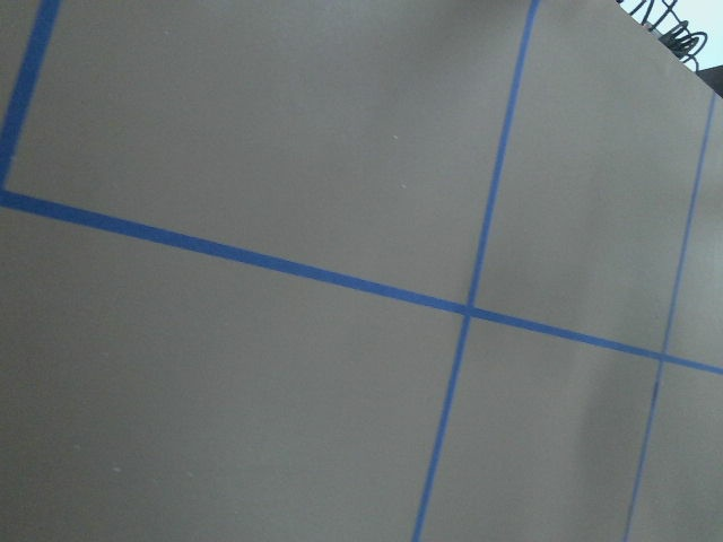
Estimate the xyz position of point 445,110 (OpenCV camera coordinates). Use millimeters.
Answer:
(80, -155, 499)

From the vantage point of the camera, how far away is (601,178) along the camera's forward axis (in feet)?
2.130

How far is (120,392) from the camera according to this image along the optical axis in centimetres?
35.6

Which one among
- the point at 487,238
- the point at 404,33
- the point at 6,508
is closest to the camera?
the point at 6,508

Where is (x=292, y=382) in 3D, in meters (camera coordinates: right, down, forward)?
(-0.057, 0.089, 0.430)

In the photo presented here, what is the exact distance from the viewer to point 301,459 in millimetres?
441

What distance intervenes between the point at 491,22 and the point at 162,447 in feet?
1.597

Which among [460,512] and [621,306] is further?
[621,306]

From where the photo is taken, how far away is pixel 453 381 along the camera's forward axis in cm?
53.0

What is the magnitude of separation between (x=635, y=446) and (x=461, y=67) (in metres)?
0.589

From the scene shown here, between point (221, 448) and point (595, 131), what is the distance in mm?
548

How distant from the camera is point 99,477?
354 mm

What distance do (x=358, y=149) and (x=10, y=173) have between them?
25.2cm

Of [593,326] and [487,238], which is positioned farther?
[593,326]

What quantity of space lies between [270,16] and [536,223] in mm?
354

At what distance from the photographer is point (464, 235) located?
527mm

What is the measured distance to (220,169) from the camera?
1.256ft

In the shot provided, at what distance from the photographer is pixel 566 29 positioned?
58.7cm

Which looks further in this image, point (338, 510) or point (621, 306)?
point (621, 306)

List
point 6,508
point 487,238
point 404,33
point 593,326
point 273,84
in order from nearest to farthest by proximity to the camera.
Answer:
point 6,508 → point 273,84 → point 404,33 → point 487,238 → point 593,326

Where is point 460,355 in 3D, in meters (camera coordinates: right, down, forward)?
(0.101, 0.083, 0.533)

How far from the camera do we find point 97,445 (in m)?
0.351

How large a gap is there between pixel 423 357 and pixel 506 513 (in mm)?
238
